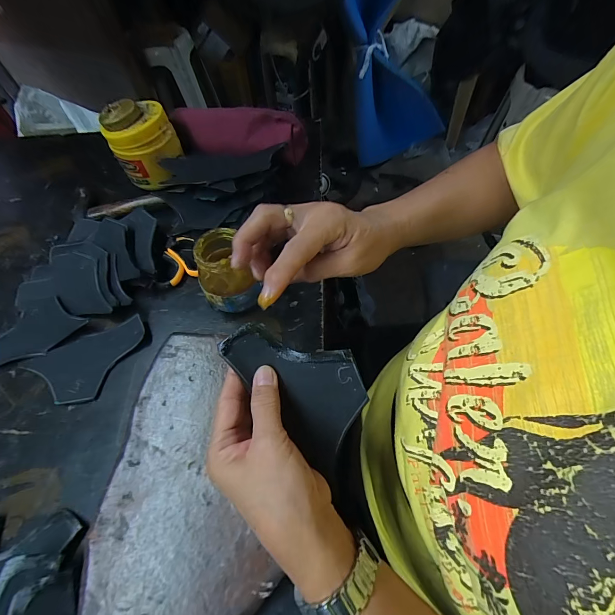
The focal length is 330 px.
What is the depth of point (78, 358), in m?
0.360
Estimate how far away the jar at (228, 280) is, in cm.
36.7
